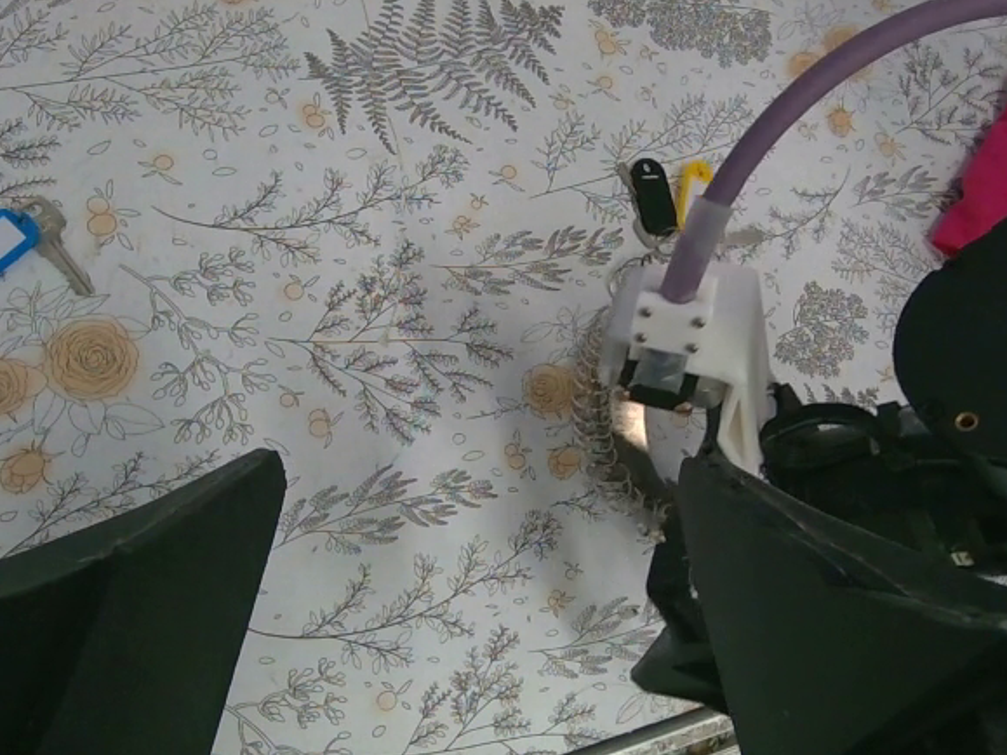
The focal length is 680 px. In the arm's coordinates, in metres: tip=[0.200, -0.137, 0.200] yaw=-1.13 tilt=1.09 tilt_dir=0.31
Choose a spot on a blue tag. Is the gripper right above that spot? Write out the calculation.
Blue tag: at (6, 235)
Spot straight below the gripper: (384, 494)
Offset right in the picture ≈ -0.177 m
Offset up in the picture ≈ 0.113 m
Picture right, in the arm's axes = (cos(yaw), sin(yaw)) = (cos(-1.13), sin(-1.13)) = (0.427, -0.904)
Picture up, in the arm's axes = (-sin(yaw), cos(yaw)) = (0.904, 0.427)
Move = offset right × picture right + offset up × picture up = -0.177 × (0.427, -0.904) + 0.113 × (0.904, 0.427) = (0.027, 0.208) m
New position = tip + move = (0.200, -0.137) + (0.027, 0.208) = (0.227, 0.071) m
Distance to move = √(0.027² + 0.208²) = 0.210 m
Lined up (within 0.02 m)? 0.210 ≥ 0.02, so no
